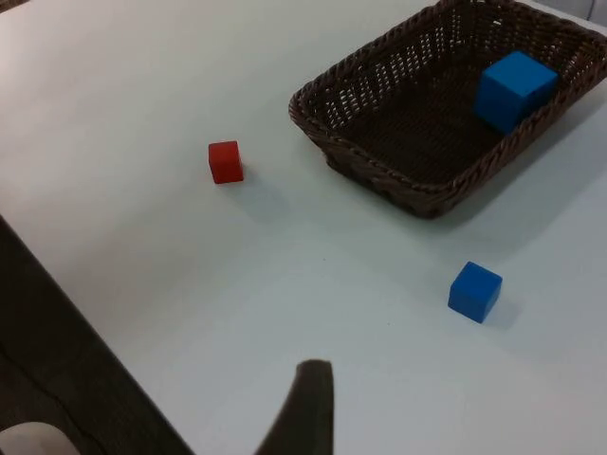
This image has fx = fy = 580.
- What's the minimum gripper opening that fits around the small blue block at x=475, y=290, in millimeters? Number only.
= 35
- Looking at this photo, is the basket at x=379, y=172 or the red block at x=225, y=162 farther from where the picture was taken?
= red block
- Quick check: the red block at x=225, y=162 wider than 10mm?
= yes
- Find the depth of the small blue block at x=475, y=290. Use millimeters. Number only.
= 441
